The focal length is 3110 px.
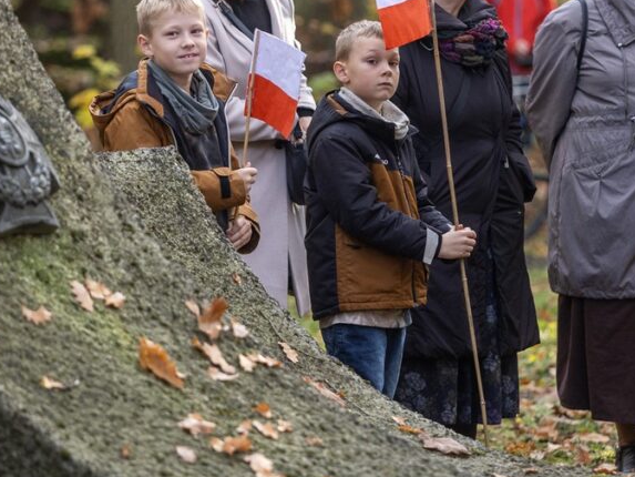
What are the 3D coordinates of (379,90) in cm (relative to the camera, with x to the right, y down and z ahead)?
(22, -54, 1127)

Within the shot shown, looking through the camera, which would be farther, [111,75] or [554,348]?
[111,75]

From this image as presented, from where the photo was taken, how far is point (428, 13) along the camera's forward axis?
11705 millimetres

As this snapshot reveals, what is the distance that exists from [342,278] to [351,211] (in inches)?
12.7

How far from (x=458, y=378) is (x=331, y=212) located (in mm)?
1406

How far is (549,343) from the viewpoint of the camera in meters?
19.1

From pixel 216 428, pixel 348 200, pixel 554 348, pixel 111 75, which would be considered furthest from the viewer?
pixel 111 75

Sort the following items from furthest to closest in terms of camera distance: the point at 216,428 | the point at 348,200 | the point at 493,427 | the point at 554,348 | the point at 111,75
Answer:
1. the point at 111,75
2. the point at 554,348
3. the point at 493,427
4. the point at 348,200
5. the point at 216,428

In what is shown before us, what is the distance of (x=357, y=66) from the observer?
36.9ft

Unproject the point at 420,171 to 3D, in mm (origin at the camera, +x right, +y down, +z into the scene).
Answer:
(395, -257, 11923)

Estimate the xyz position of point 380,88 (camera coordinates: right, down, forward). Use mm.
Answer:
(229, -544, 11268)

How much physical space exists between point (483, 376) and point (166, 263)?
306 centimetres

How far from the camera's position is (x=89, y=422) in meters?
7.97

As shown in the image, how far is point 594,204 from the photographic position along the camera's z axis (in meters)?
12.3

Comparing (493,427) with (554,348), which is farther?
(554,348)

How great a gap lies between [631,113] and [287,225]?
1.45 meters

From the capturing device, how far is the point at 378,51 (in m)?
11.3

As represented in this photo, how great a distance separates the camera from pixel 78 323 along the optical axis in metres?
8.64

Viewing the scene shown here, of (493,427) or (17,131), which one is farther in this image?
(493,427)

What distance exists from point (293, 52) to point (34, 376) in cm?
357

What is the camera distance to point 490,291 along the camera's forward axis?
488 inches

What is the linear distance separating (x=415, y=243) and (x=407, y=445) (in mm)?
1909

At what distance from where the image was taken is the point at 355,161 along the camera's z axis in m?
11.1
